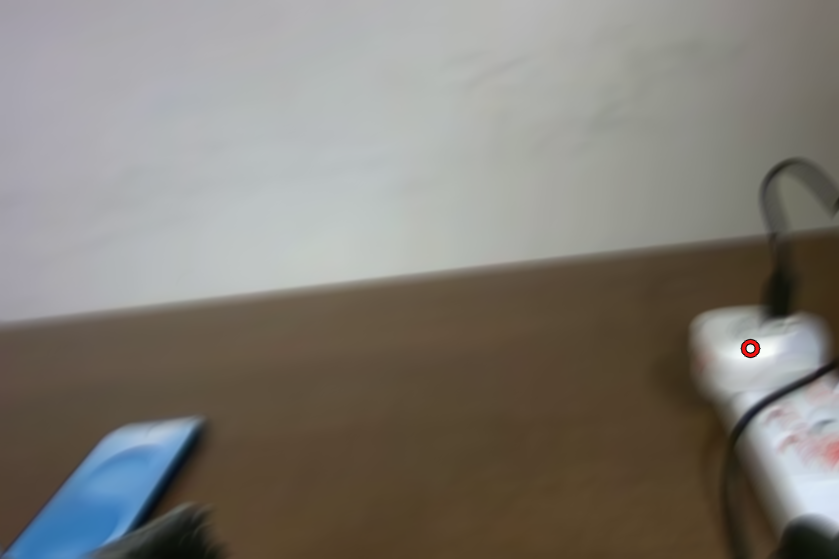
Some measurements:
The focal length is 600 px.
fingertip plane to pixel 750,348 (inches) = 9.0
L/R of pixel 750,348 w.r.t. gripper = right
